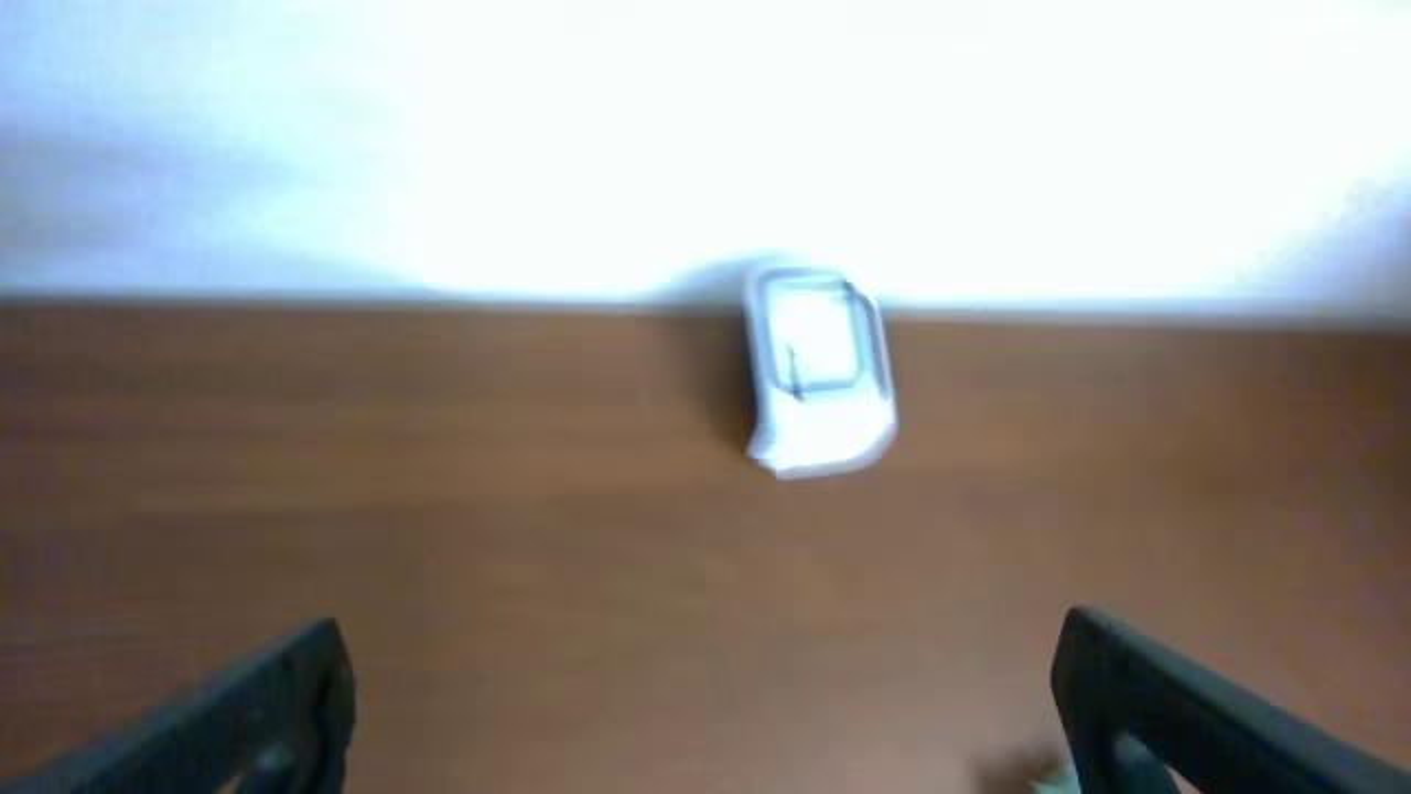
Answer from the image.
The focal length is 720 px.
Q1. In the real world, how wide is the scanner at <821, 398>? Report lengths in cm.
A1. about 10.1 centimeters

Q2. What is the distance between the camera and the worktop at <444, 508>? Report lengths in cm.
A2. about 47.1 centimeters

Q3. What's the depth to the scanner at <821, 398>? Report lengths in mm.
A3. about 499 millimeters

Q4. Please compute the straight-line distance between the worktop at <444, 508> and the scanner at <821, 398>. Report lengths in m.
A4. about 0.264 meters

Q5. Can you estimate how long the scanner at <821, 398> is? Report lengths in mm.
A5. about 152 millimeters

